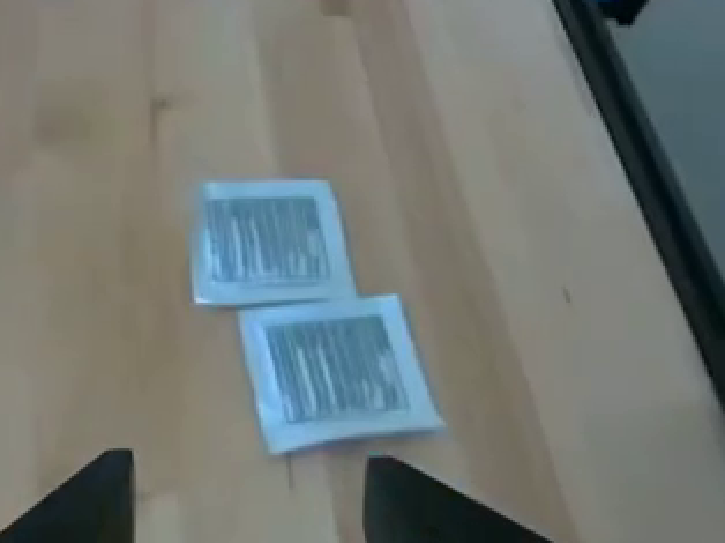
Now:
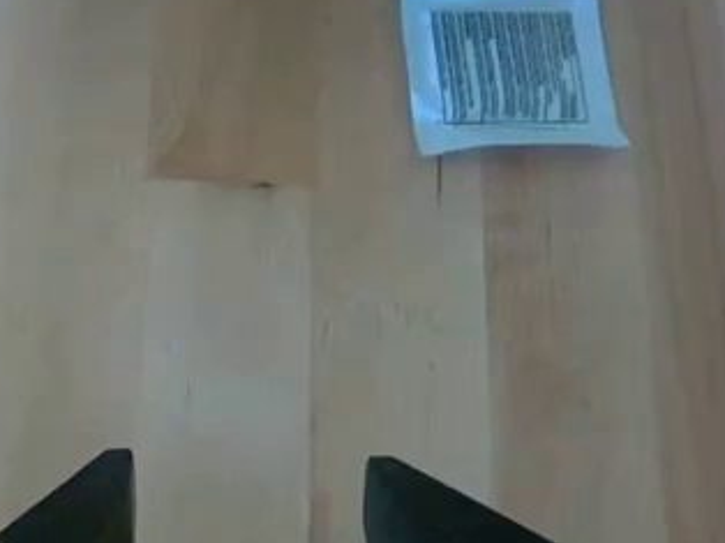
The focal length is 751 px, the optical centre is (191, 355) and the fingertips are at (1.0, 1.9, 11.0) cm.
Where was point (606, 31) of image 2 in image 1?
[411, 326]
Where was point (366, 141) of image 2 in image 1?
[223, 448]
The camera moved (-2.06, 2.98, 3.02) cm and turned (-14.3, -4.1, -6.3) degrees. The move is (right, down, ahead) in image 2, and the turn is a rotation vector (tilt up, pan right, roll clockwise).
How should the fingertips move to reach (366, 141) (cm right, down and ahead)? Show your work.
In image 1: (223, 448)
Lens distortion: small
With the camera's turn undone = (223, 448) rotated by (14.3, 4.1, 6.3) degrees = (277, 266)
Disparity in y = 266 - 141 = 125 px
Pixels from centre = 266 - 355 = -89 px
Depth = (focal length · move down - pixels from centre · move ahead) / disparity = (751 · 2.98 - (-89) · 3.02) / 125 = (2237.98 - (-268.78)) / 125 = 2506.76 / 125 = 20.1 cm
Right of the camera = (x - centre x) · depth / focal length = (366 - 191) · 20.1 / 751 = 4.7 cm
Down from the camera = (y - centre y) · depth / focal length = (141 - 355) · 20.1 / 751 = -5.7 cm
Offset = (right, down, depth) - fingertips = (4.7, -5.7, 20.1) - (1.0, 1.9, 11.0) = (3.7, -7.6, 9.1) cm
Between the fingers? no
